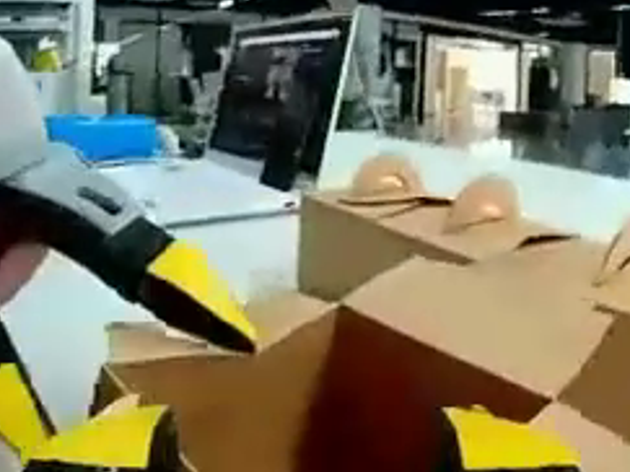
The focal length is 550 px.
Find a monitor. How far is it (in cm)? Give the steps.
Location: (286, 66)
Edge pixels: (261, 175), (299, 19)
Span in pixels = √((299 - 261)² + (175 - 19)²) = 161 px
True span ≈ 24.0 cm
Distance = focal length × true span / span in pixels = 550 × 24.0 / 161 = 82.0 cm
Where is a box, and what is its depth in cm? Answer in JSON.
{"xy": [309, 434], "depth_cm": 20.7}
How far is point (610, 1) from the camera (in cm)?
457.8
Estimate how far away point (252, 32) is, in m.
0.921
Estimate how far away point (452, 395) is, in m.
0.162
